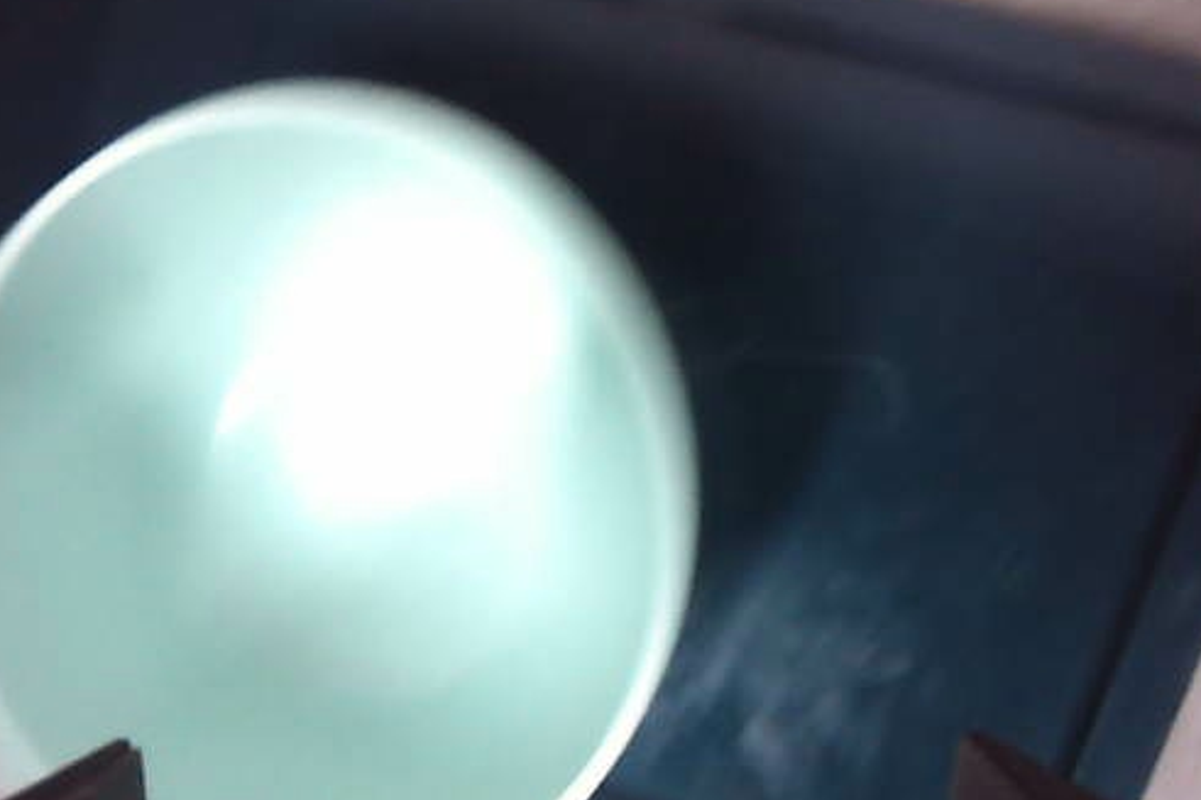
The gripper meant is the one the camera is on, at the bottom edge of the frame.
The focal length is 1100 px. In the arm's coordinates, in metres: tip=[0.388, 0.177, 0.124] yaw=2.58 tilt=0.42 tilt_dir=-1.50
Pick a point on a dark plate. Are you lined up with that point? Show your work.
Dark plate: pixel (969, 466)
Where the gripper would land: (615, 710)
Offset right in the image ~ 0.052 m
Offset up in the image ~ 0.035 m
Image right, in the arm's axes = (cos(yaw), sin(yaw)) = (cos(2.58), sin(2.58)) = (-0.846, 0.533)
Image up, in the arm's axes = (-sin(yaw), cos(yaw)) = (-0.533, -0.846)
Move = offset right * image right + offset up * image up = 0.052 * (-0.846, 0.533) + 0.035 * (-0.533, -0.846) = (-0.063, -0.002) m
New position = tip + move = (0.388, 0.177) + (-0.063, -0.002) = (0.325, 0.175) m
Length of the move = sqrt((-0.063)**2 + (-0.002)**2) = 0.063 m
Lined up (within 0.02 m)? 0.063 >= 0.02, so no
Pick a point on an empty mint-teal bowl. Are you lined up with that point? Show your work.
Empty mint-teal bowl: pixel (297, 514)
Where the gripper would land: (615, 710)
Offset right in the image ~ -0.074 m
Offset up in the image ~ 0.024 m
Image right, in the arm's axes = (cos(yaw), sin(yaw)) = (cos(2.58), sin(2.58)) = (-0.846, 0.533)
Image up, in the arm's axes = (-sin(yaw), cos(yaw)) = (-0.533, -0.846)
Move = offset right * image right + offset up * image up = -0.074 * (-0.846, 0.533) + 0.024 * (-0.533, -0.846) = (0.050, -0.060) m
New position = tip + move = (0.388, 0.177) + (0.050, -0.060) = (0.438, 0.117) m
Length of the move = sqrt(0.050**2 + (-0.060)**2) = 0.078 m
Lined up (within 0.02 m)? 0.078 >= 0.02, so no
